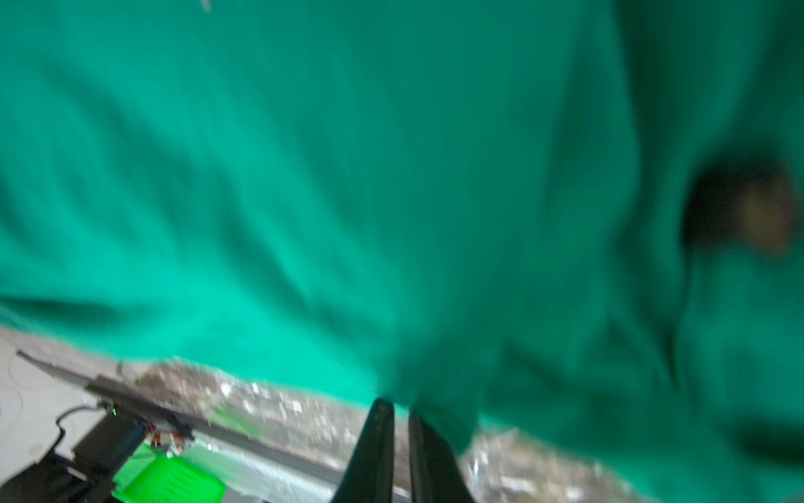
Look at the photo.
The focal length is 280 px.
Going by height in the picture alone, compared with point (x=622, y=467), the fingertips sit higher.
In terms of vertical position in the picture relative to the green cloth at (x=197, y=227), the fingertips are further down.
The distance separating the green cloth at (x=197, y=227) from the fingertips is 8.0 centimeters.
